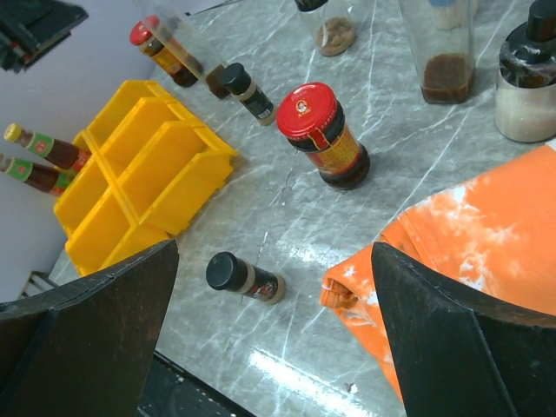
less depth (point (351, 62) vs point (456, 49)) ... Point (456, 49).
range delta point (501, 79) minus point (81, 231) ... -252 millimetres.
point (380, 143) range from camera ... 444 millimetres.
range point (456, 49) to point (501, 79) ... 63 millimetres.
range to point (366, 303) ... 320 millimetres.
